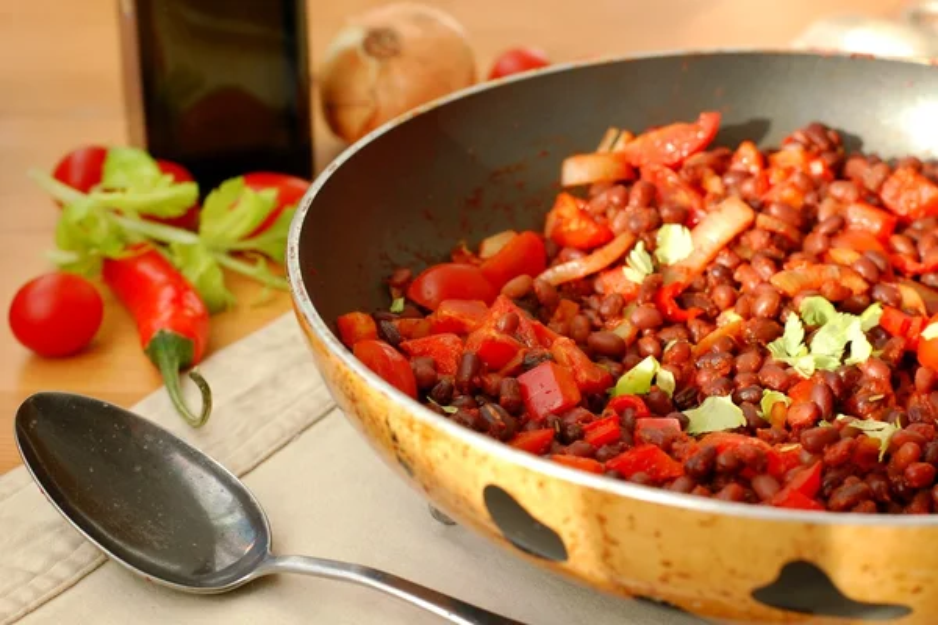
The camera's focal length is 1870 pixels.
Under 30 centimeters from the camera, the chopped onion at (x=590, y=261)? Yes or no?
no
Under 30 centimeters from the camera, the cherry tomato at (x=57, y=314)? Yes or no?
no
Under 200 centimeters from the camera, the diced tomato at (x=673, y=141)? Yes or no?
yes
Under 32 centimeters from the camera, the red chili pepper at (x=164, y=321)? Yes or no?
no
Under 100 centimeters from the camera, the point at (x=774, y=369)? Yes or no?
yes
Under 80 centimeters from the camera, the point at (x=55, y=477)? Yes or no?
yes
